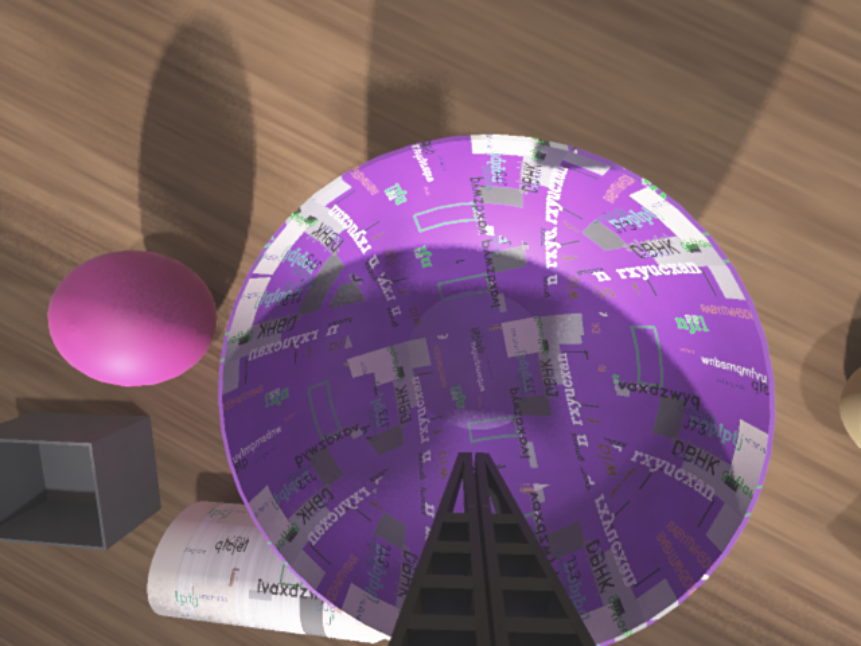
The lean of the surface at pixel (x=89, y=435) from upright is 0°.
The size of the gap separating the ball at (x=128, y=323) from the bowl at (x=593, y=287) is 55 millimeters.
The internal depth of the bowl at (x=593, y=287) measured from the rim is 84 millimeters.
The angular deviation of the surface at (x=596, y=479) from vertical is 37°.
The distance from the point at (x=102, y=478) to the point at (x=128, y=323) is 106 millimeters.
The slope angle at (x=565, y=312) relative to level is 41°.
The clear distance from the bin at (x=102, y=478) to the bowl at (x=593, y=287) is 121 millimeters.
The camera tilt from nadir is 11°.
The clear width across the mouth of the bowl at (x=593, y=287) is 172 millimeters.
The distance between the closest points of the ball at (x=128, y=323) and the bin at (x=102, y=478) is 40 millimeters.
